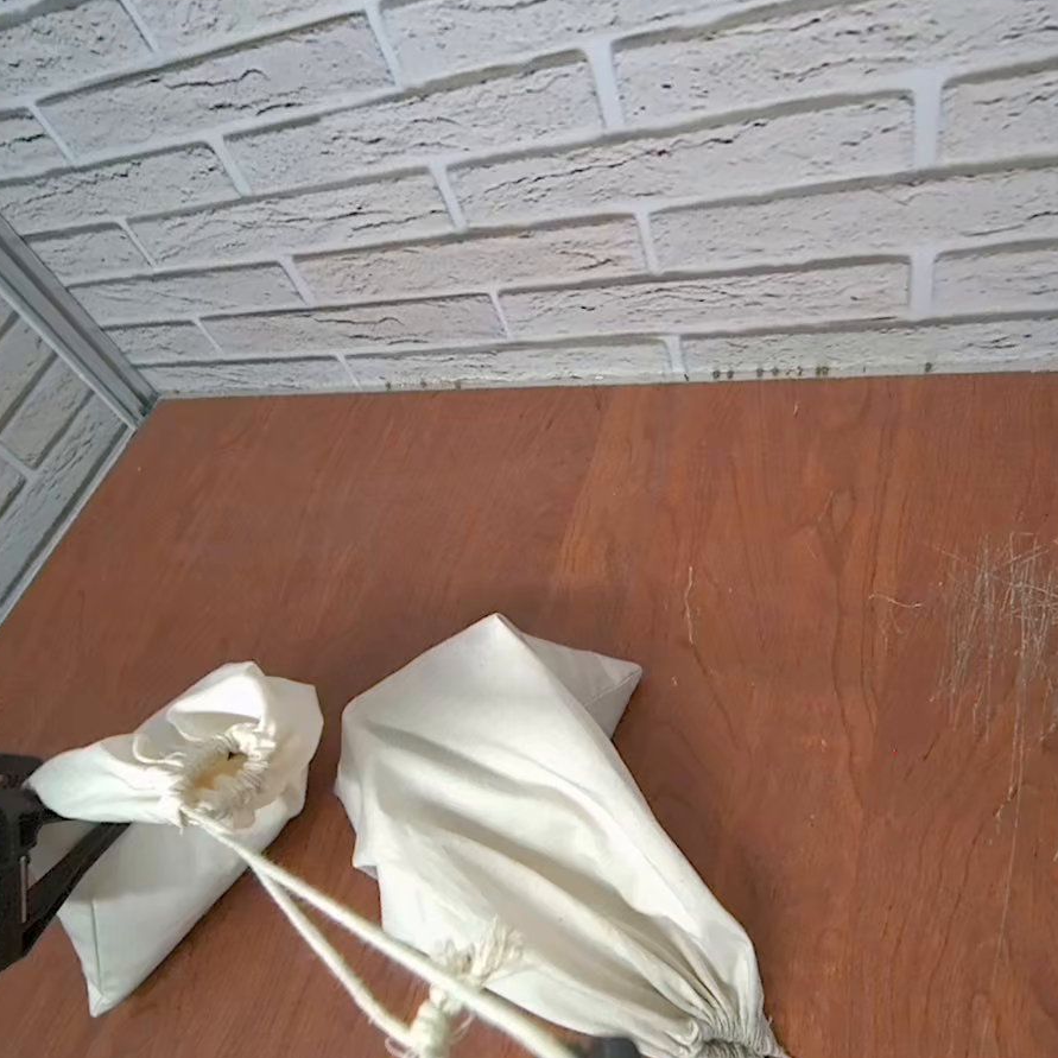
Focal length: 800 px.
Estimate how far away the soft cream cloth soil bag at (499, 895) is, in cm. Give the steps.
Real size ≈ 12.8 cm
Edge pixels: (396, 937), (662, 829)
Apparent size = √((662 − 396)² + (937 − 829)²) = 287 px
Distance = focal length × real size / apparent size = 800 × 12.8 / 287 = 35.7 cm
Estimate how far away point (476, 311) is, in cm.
63.4
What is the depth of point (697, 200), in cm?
51.3
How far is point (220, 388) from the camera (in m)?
0.806
